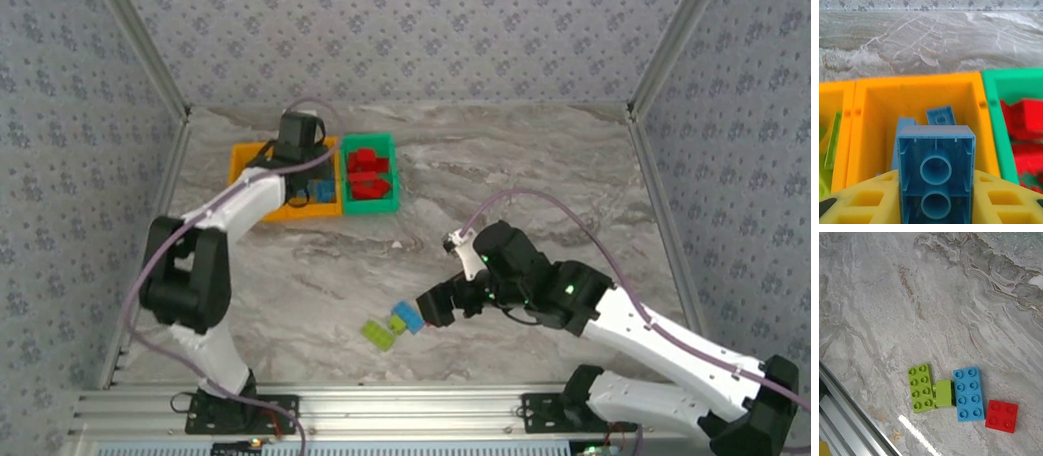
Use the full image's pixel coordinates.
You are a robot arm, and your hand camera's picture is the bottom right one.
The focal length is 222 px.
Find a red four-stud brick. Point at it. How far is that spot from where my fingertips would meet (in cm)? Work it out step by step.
Where the fingertips would meet: pixel (938, 450), depth ≈ 9.3 cm
Red four-stud brick: pixel (1002, 416), depth ≈ 24.4 cm
Forward = object depth - fingertip depth = 24.4 - 9.3 = 15.1 cm
Right of the fingertips ≈ 7.2 cm
Down from the fingertips ≈ 2.0 cm
Distance = sqrt(forward^2 + right^2 + down^2) = sqrt(15.1^2 + 7.2^2 + 2.0^2) = 16.8 cm
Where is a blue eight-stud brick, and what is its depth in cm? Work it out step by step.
Pixel: (969, 393)
Edges: (966, 367), (971, 421)
Size in pixels = sqrt((971 - 966)^2 + (421 - 367)^2) = 54 px
Actual size ≈ 6.4 cm
Distance = focal length * actual size / size in pixels = 222 * 6.4 / 54 = 26.3 cm
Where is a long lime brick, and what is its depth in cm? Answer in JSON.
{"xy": [919, 388], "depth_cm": 30.0}
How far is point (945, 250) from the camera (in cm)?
35.3
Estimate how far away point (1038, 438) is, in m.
0.24
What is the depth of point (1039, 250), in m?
0.29
